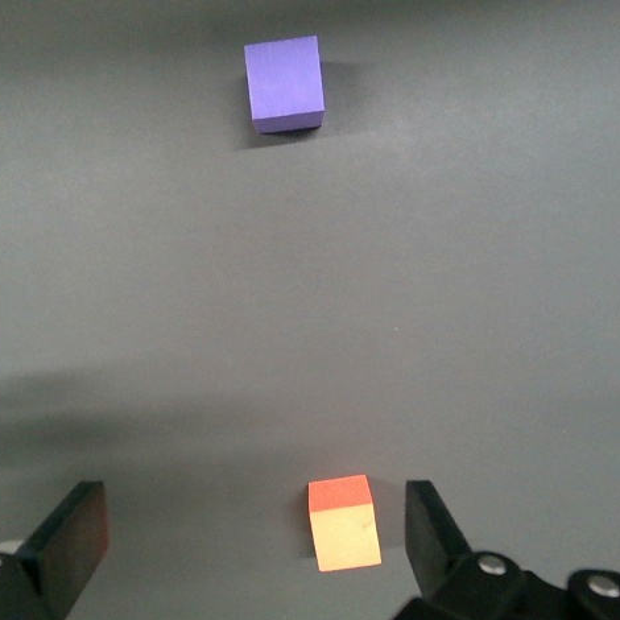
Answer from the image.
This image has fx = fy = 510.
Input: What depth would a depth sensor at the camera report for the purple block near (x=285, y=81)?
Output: About 0.425m.
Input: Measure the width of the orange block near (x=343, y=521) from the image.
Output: About 0.064m.
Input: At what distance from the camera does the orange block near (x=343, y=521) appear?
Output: About 0.481m.
